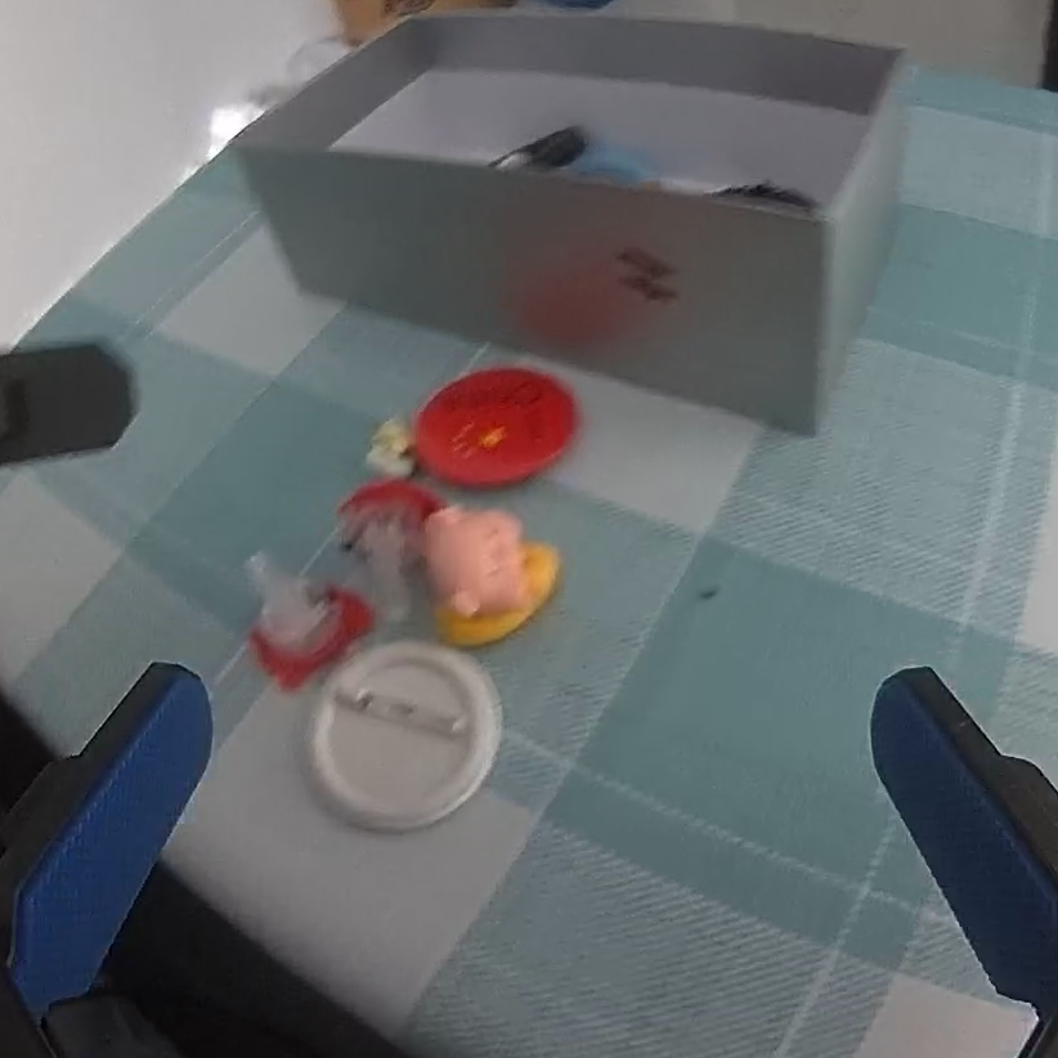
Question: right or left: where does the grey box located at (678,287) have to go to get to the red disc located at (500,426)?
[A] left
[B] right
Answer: A

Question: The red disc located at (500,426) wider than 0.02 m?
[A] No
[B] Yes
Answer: B

